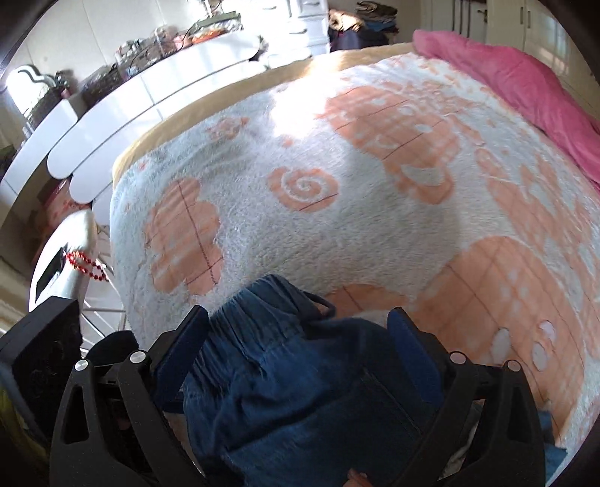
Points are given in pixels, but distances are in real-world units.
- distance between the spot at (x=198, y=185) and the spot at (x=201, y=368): 19.4 cm.
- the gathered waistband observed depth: 11.2 cm.
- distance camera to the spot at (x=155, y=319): 17.0 cm.
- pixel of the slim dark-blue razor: Slim dark-blue razor not found.
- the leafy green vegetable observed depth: Not found.
